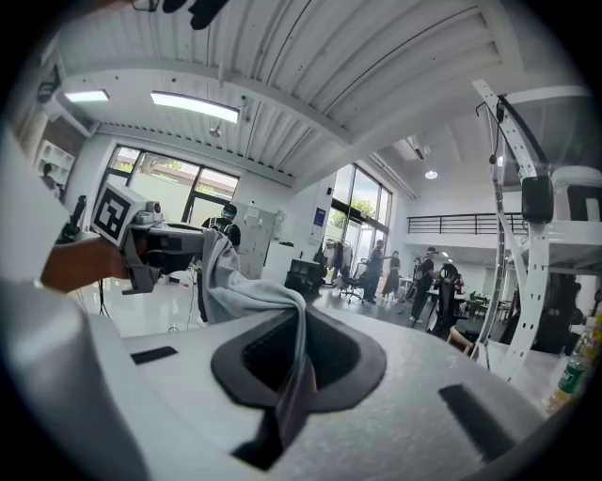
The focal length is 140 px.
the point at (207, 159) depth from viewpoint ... 248 cm
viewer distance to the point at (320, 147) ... 206 cm
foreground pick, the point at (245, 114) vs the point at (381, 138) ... The point at (381, 138)
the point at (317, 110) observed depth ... 137 cm
